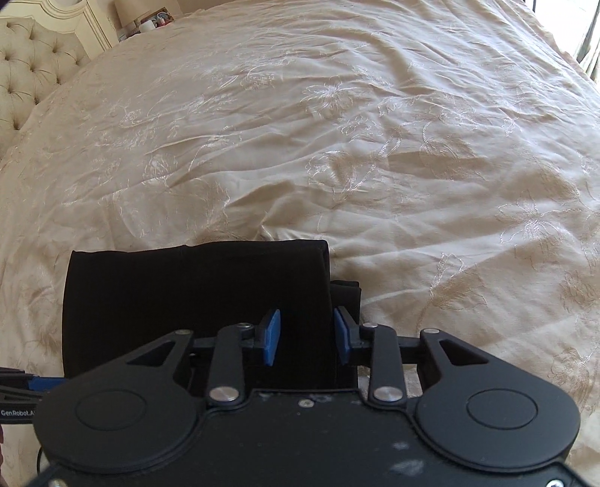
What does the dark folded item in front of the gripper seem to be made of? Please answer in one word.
Fabric
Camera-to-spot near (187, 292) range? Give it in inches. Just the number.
6.8
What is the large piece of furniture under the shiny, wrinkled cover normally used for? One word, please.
Sleeping
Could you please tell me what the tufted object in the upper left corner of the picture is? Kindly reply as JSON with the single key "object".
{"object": "headboard"}
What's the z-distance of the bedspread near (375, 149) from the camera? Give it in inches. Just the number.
9.7
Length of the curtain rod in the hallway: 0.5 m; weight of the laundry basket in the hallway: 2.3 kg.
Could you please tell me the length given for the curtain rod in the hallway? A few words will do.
0.5 m
